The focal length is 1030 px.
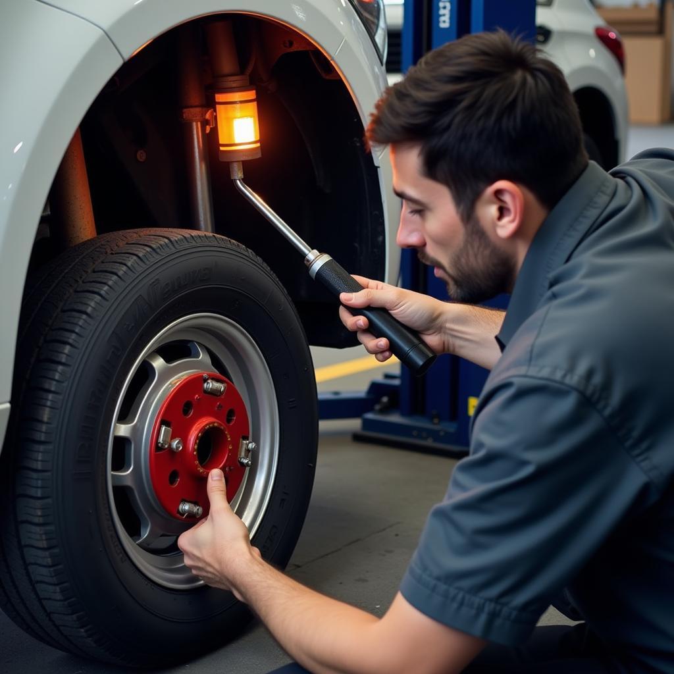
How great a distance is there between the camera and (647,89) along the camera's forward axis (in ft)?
47.3

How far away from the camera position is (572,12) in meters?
4.45

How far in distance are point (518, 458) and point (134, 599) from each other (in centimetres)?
82

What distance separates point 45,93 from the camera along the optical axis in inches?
57.3

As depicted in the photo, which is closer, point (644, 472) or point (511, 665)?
point (644, 472)

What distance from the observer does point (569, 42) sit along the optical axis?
169 inches

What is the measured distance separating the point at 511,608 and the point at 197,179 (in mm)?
1199

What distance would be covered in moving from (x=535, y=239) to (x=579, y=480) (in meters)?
0.32

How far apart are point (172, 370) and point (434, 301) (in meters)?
0.52

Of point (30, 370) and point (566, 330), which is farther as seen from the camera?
point (30, 370)

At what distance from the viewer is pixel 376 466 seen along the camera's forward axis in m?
3.09

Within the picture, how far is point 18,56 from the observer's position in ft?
4.75

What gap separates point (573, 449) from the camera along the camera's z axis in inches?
42.0

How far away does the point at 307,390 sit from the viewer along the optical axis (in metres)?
1.99

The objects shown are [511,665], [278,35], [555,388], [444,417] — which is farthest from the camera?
[444,417]

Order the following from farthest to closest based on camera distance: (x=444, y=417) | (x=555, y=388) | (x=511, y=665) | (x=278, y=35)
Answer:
(x=444, y=417) > (x=278, y=35) > (x=511, y=665) > (x=555, y=388)

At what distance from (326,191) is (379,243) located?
0.17m

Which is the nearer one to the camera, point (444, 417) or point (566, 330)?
point (566, 330)

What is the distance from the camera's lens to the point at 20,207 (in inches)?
56.4

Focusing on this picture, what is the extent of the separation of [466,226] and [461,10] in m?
1.81

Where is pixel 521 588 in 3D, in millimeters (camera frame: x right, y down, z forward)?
(197, 268, 1101)

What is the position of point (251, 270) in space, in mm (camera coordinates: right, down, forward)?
(-154, -120, 1863)

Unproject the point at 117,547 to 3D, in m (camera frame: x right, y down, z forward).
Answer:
(-0.35, 0.33, 1.64)
